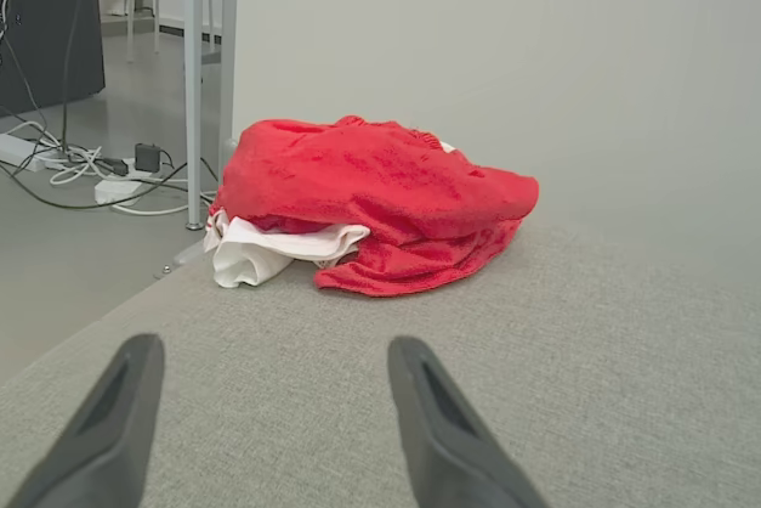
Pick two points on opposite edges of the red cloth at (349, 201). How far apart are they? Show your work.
Real size ≈ 19.9 cm
Endpoints: (228, 163), (502, 251)
Size in pixels = √((502 - 228)² + (251 - 163)²) = 288 px
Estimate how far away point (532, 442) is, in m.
0.258
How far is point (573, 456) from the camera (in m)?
0.252
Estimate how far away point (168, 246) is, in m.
1.166
